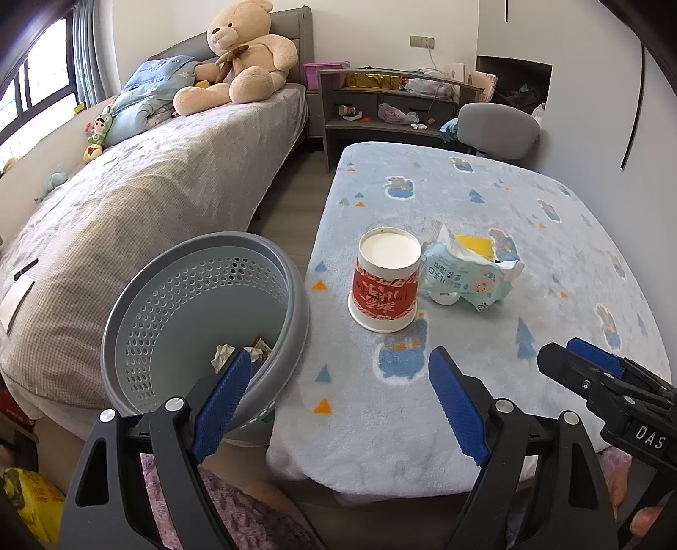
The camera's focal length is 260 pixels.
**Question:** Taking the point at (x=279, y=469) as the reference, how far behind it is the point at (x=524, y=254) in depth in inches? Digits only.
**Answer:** 3.6

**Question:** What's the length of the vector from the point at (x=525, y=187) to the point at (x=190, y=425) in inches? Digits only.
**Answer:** 27.5

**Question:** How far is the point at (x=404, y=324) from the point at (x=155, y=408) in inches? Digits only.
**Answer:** 12.0

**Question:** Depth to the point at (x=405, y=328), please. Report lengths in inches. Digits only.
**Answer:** 10.0

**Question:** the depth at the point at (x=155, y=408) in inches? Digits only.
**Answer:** 9.1

